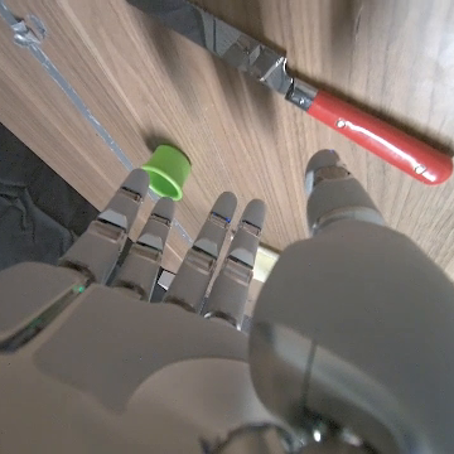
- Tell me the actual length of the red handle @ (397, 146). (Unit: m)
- about 0.088 m
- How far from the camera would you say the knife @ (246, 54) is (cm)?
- about 16.6 cm
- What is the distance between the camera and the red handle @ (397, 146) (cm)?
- about 16.2 cm
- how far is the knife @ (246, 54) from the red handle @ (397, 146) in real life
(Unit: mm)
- about 101 mm
